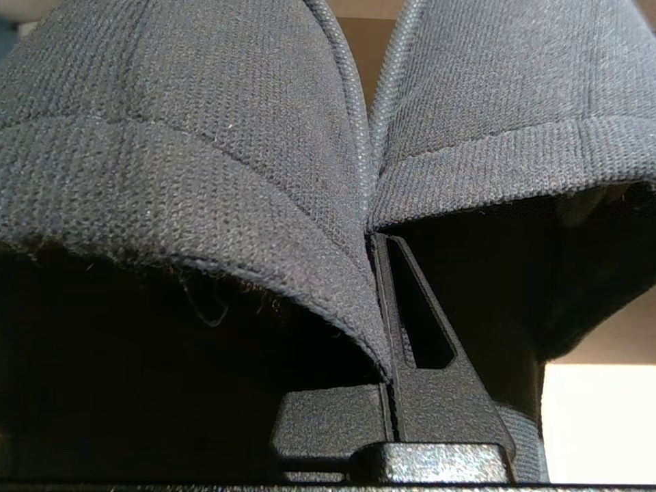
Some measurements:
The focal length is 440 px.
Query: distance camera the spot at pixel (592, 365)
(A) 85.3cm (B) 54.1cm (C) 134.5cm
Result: (A) 85.3cm
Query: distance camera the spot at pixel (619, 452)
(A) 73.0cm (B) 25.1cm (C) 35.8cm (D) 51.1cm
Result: (A) 73.0cm
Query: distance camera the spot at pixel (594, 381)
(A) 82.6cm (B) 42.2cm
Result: (A) 82.6cm
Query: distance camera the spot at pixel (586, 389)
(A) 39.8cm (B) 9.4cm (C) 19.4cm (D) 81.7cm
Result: (D) 81.7cm
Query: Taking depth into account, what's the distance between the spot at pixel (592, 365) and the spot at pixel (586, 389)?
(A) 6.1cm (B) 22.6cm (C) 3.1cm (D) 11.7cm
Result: (A) 6.1cm
